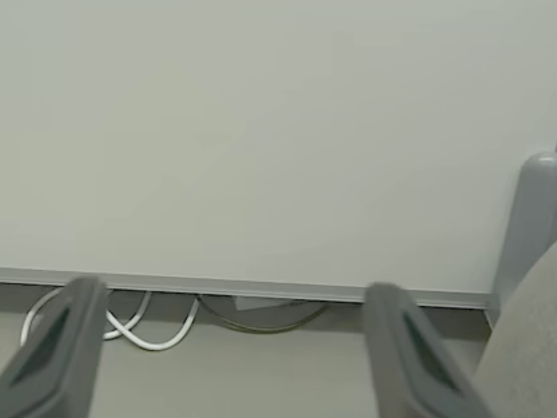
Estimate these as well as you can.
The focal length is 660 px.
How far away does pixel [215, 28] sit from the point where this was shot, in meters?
Around 0.57 m.
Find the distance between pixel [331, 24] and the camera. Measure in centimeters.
That's 57 cm.
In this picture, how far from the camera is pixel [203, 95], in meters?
The depth is 0.60 m.
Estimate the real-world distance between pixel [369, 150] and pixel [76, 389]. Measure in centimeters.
Roughly 55 cm.
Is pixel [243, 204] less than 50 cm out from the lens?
No
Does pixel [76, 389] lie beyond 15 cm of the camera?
No
